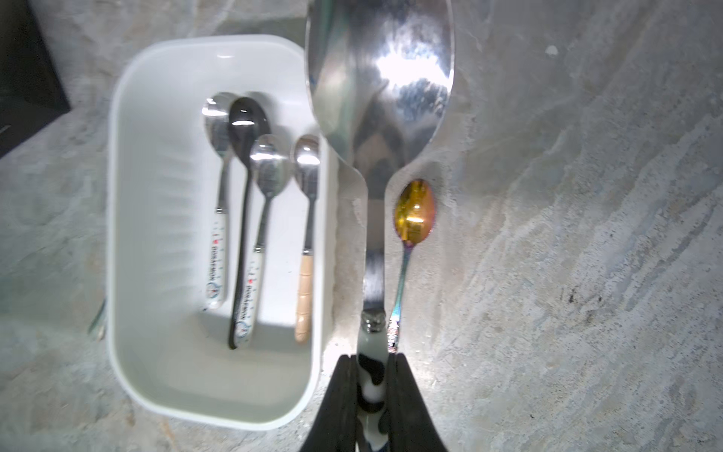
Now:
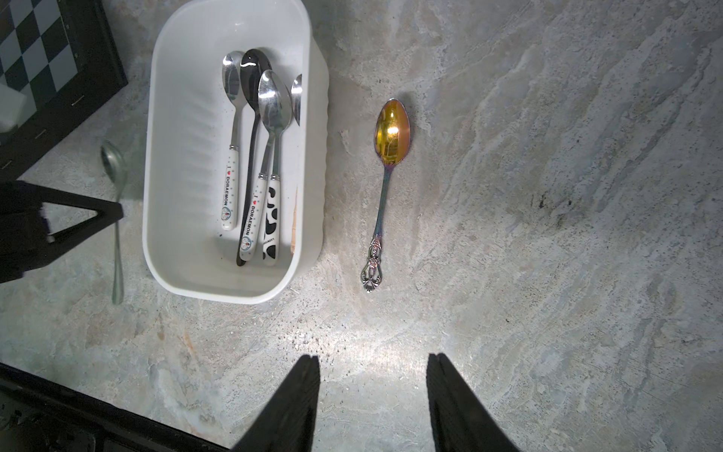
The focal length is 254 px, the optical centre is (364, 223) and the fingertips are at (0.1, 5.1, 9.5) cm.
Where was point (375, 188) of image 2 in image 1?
[392, 268]
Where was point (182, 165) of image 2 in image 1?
[156, 235]
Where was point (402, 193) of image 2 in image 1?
[423, 276]
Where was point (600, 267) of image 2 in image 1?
[626, 366]
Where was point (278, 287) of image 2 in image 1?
[293, 412]
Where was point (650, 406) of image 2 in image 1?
out of view
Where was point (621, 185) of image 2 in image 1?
[651, 285]
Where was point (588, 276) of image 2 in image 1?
[614, 375]
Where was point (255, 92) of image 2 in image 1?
[249, 149]
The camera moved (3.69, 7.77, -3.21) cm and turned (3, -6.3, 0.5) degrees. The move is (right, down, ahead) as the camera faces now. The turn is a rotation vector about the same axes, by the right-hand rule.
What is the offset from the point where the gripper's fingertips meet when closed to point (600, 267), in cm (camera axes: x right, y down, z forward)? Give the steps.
Match in image 1: (626, 366)
Lens distortion: small
With the camera's turn undone = (626, 366) rotated by (-3, 6.3, -0.5) degrees = (704, 403)
Disparity in y = 403 - 267 = 136 px
Pixels from centre = 403 - 223 = 180 px
Depth = (focal length * move down - pixels from centre * move ahead) / disparity = (254 * 7.77 - 180 * (-3.21)) / 136 = (1973.58 - (-577.8)) / 136 = 2551.38 / 136 = 18.8 cm
Right of the camera ~ 17.5 cm
Down from the camera ~ 3.0 cm
Offset = (right, down, depth) - fingertips = (17.5, 3.0, 18.8) - (0.1, 5.1, 9.5) = (17.4, -2.1, 9.3) cm
If I closed now, would that point be between the fingertips? no
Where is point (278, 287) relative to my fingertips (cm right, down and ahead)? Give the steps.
Match in image 1: (293, 412)
Lens distortion: small
With the camera's turn undone = (293, 412) rotated by (-3, 6.3, -0.5) degrees = (322, 429)
Disparity in y = 429 - 287 = 142 px
Pixels from centre = 429 - 223 = 206 px
Depth = (focal length * move down - pixels from centre * move ahead) / disparity = (254 * 7.77 - 206 * (-3.21)) / 142 = (1973.58 - (-661.26)) / 142 = 2634.84 / 142 = 18.6 cm
Right of the camera ~ -6.3 cm
Down from the camera ~ 4.3 cm
Offset = (right, down, depth) - fingertips = (-6.3, 4.3, 18.6) - (0.1, 5.1, 9.5) = (-6.4, -0.8, 9.1) cm
If I closed now, would that point be between the fingertips? no
